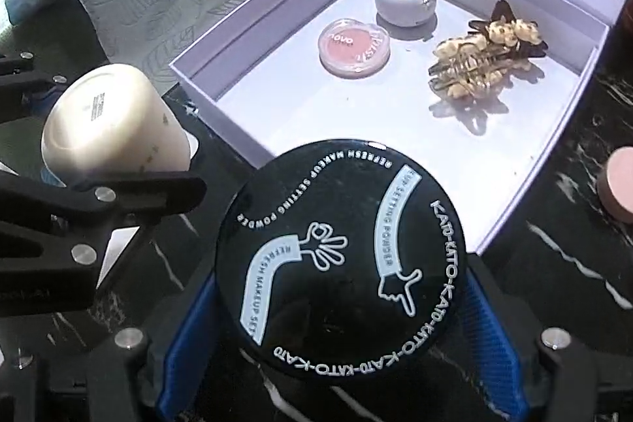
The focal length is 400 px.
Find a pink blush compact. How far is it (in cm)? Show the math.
Position in the image: (353, 48)
Edges: (319, 48), (389, 48)
Size in pixels = 389 - 319 = 70 px
True size ≈ 5.4 cm
Depth = focal length · true size / size in pixels = 400 · 5.4 / 70 = 30.9 cm
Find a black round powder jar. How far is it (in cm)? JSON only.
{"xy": [338, 264], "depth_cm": 9.9}
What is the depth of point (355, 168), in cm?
11.0
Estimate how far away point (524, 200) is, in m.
0.242
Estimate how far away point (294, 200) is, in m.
0.108
